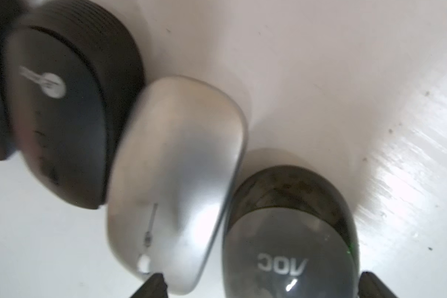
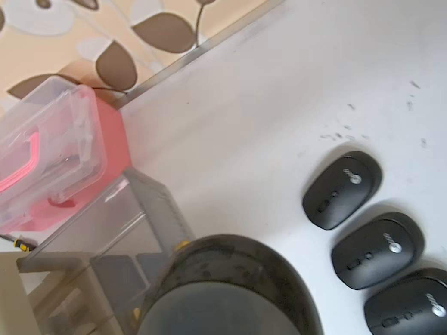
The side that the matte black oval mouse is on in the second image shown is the right.
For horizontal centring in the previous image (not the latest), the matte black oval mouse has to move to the right.
